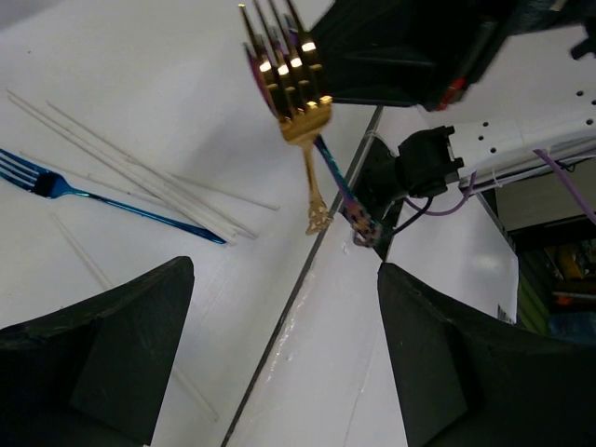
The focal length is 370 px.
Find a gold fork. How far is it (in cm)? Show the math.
Position in the image: (291, 69)
Endpoints: (277, 118), (331, 100)
Apparent span = √((331 - 277)² + (118 - 100)²) = 57 px
Physical span ≈ 2.6 cm
Distance from the camera = focal length · physical span / apparent span = 370 · 2.6 / 57 = 16.9 cm
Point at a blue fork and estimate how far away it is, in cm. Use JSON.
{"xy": [32, 177], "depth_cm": 29.3}
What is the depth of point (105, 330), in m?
0.084
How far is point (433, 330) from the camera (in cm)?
8.7
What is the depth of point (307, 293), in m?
0.454
